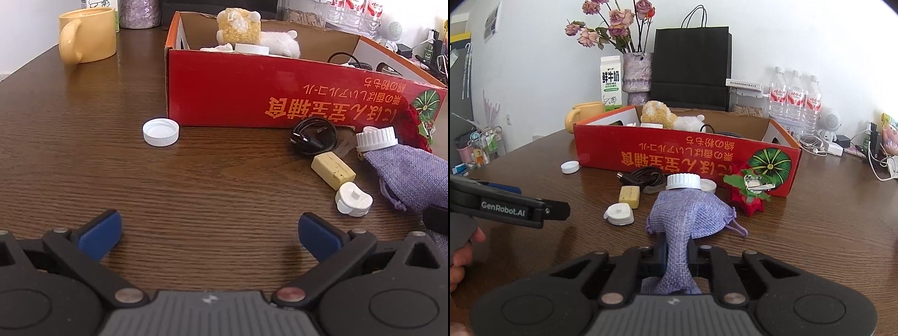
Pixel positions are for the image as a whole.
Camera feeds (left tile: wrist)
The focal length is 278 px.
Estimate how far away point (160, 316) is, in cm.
5.1
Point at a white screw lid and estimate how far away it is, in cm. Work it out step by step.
Location: (161, 131)
Opposite edges: (142, 132), (178, 132)
Size in pixels = 178 - 142 = 36 px
Real size ~ 3.0 cm
Depth = focal length * real size / size in pixels = 278 * 3.0 / 36 = 23.2 cm
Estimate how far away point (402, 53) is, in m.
0.628
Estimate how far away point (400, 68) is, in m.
0.322
